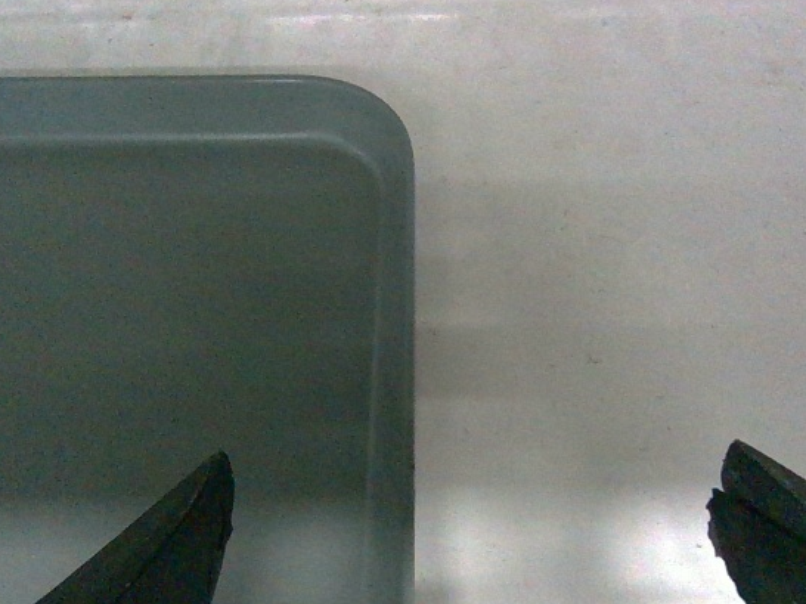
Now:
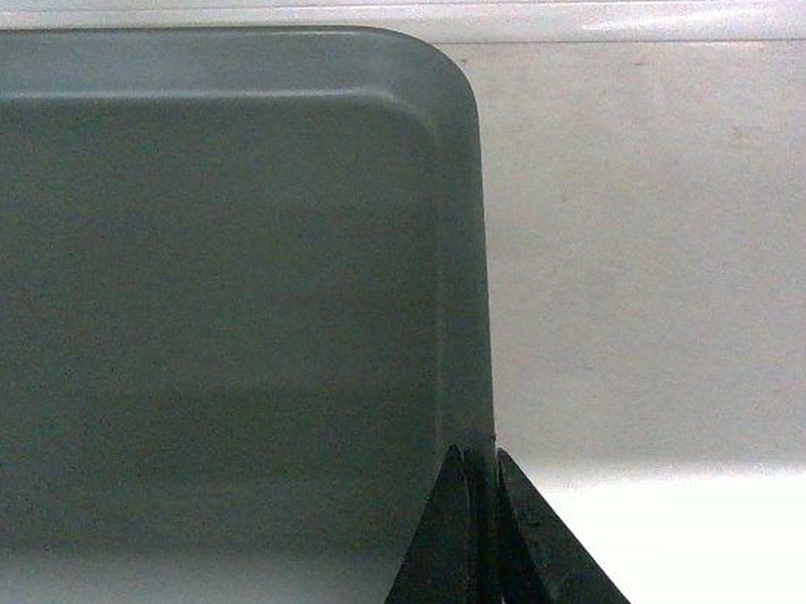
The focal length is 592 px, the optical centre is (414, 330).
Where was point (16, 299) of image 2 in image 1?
out of view
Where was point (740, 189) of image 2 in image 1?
[782, 133]
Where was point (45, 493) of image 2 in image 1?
out of view
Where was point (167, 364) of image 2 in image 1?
out of view
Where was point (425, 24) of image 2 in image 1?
out of view
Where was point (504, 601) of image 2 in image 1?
on the gripper
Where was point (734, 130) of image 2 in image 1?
[768, 64]
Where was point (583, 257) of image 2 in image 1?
[590, 217]
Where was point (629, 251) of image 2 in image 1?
[649, 209]
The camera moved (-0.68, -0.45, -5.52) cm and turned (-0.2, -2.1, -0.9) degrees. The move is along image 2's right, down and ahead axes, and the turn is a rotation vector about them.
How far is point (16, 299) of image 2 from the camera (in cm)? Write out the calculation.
Match in image 1: out of view, so can't triangulate
Estimated depth ≈ 13.2 cm
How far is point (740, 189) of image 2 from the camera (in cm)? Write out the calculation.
Match in image 1: (782, 133)
Lens distortion: small
Corrected for the turn = (782, 133) rotated by (0.2, 2.1, 0.9) degrees = (816, 132)
Disparity in x = 816 − 740 = 76 px
Pixels from centre = 816 − 414 = 402 px
Depth = (focal length × move right − pixels from centre × move ahead) ÷ disparity = (592 × (-0.68) − 402 × (-5.52)) ÷ 76 = (-402.56 − (-2219.04)) ÷ 76 = 1816.48 ÷ 76 = 23.9 cm
